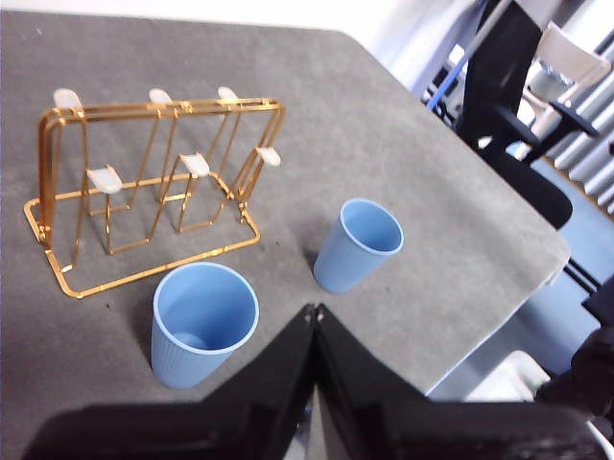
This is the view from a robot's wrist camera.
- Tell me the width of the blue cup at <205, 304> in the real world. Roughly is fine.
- I'd say 79mm.
